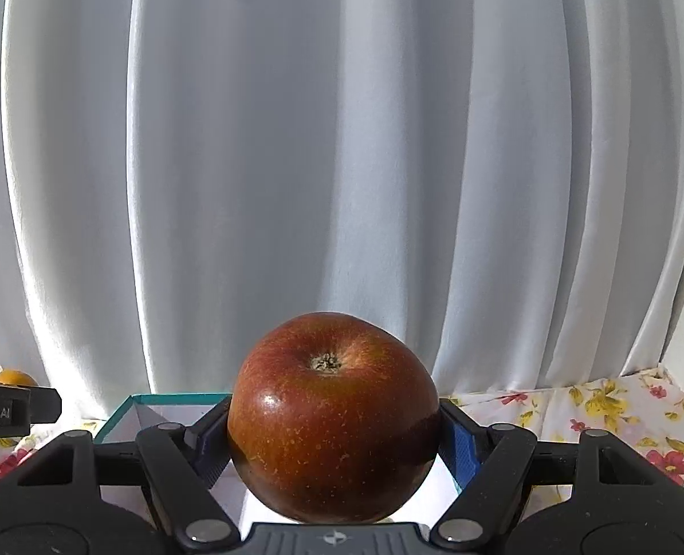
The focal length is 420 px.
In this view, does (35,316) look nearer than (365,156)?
No

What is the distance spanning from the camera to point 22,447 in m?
0.405

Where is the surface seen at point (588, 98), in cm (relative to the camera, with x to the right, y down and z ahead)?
(26.9, -20.0, 38.2)

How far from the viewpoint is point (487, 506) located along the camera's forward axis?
60 millimetres

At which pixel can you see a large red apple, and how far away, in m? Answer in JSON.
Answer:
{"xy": [333, 419], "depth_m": 0.093}

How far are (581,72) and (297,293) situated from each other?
402 mm

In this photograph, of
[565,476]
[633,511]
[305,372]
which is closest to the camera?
[633,511]

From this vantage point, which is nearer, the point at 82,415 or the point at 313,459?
the point at 313,459

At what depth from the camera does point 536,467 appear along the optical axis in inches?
3.21

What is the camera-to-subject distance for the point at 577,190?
420 millimetres

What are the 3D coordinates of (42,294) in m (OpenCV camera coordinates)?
(-0.347, 0.015, 0.407)

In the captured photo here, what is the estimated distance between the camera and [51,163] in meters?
0.364

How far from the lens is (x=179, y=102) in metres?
0.362

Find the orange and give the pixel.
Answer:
(14, 377)

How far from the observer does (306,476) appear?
9.1 centimetres

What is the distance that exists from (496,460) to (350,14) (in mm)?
413

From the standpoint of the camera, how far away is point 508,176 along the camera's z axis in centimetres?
41.4

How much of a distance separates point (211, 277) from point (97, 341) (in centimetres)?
16.9

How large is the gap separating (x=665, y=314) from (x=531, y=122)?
1.194 feet
